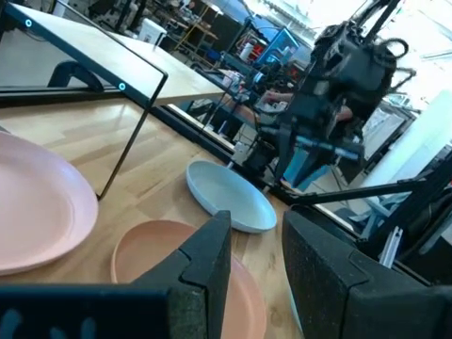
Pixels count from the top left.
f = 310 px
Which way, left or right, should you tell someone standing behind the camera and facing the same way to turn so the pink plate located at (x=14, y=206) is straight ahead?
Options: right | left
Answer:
left
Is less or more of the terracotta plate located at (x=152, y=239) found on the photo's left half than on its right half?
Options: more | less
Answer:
more
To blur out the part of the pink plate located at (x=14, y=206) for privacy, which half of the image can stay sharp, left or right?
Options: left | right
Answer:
right
